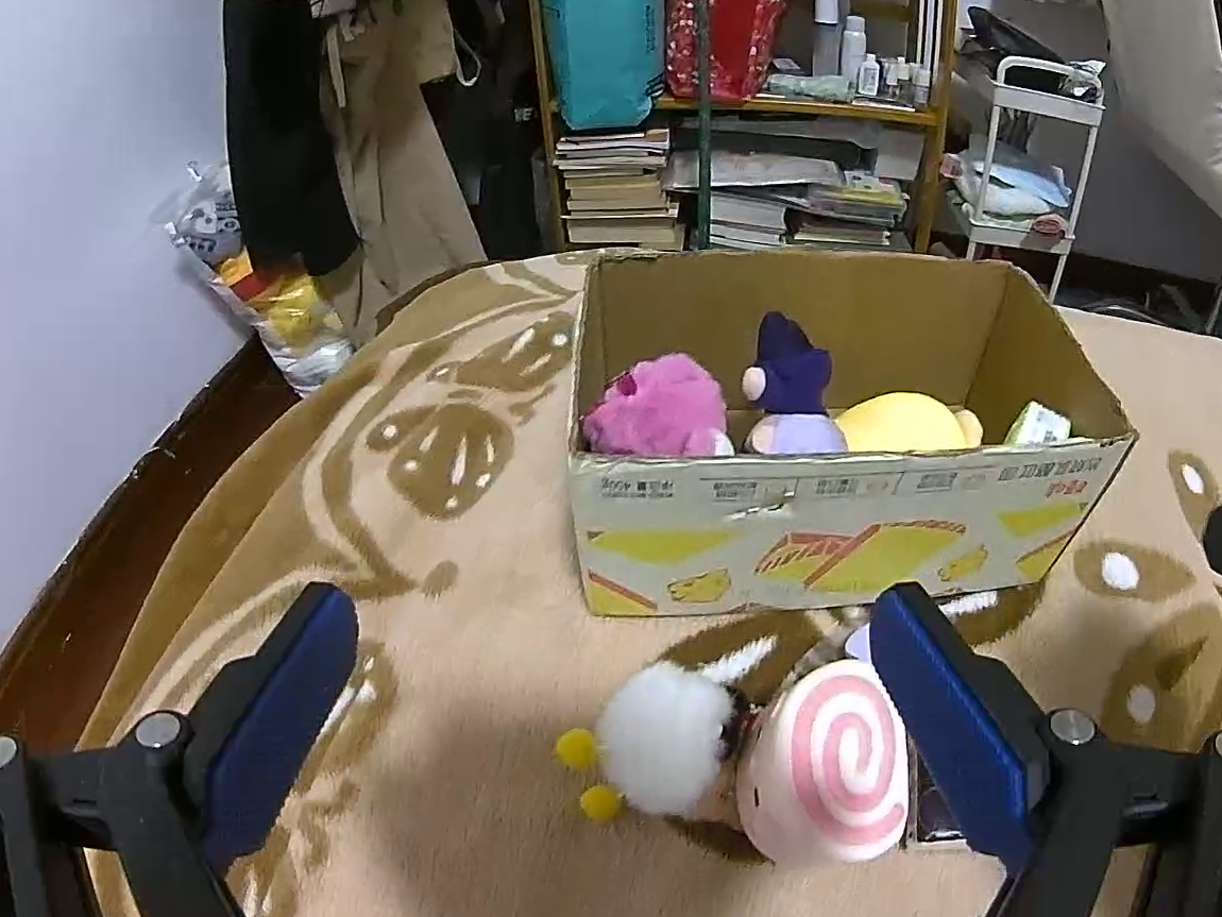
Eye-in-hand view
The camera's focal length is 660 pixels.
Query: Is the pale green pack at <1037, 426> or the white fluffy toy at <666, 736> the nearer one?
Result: The white fluffy toy
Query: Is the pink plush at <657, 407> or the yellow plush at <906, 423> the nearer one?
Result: The pink plush
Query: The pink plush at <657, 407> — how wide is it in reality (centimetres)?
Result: About 5.0 cm
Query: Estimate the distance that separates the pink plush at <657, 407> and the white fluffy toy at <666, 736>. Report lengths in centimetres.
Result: About 12.1 cm
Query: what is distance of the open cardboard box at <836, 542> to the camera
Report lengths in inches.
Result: About 10.0 in
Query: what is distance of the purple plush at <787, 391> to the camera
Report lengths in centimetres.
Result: About 27.9 cm
